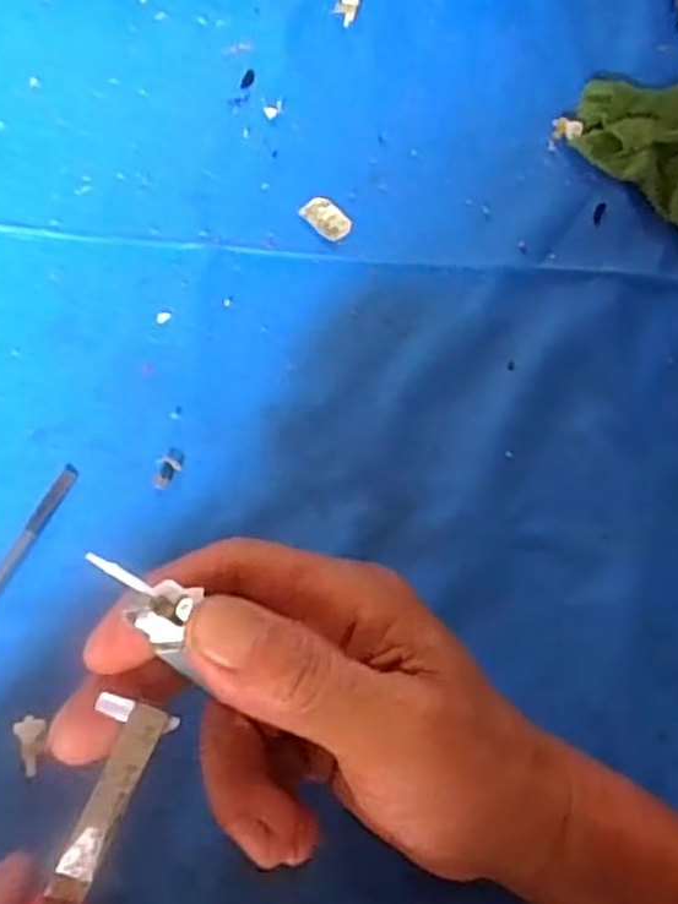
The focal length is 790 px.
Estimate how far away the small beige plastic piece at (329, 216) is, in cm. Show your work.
Edge pixels: (308, 200), (346, 237)
Real span ~ 2.5 cm
Apparent span = sqrt((346 - 308)**2 + (237 - 200)**2) = 53 px
Depth = focal length * real span / apparent span = 790 * 2.5 / 53 = 37.3 cm
